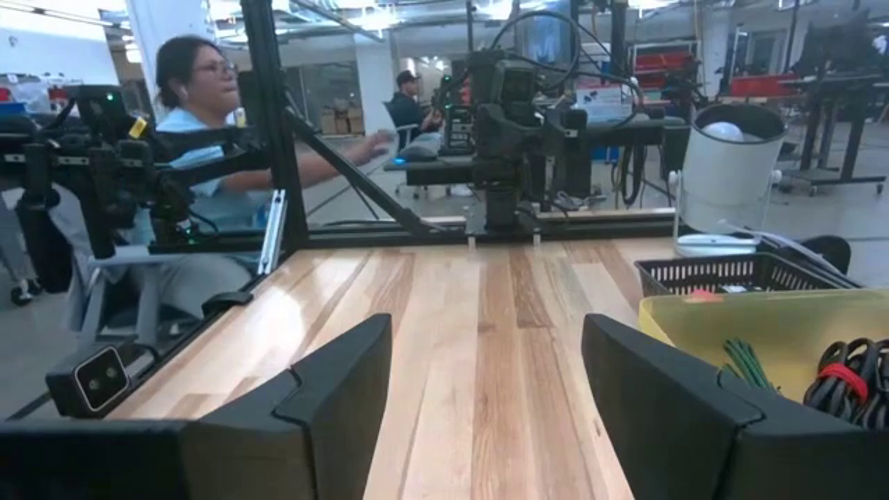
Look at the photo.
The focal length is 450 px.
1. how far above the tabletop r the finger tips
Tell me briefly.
I'd estimate 7.9 inches.
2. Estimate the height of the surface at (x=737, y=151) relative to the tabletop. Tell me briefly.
It's 6.0 inches up.
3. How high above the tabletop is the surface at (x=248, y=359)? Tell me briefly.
It's 0.0 inches up.
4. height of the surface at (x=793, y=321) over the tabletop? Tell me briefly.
Its height is 1.6 inches.
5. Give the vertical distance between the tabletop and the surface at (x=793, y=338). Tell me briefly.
It's 1.0 inches up.
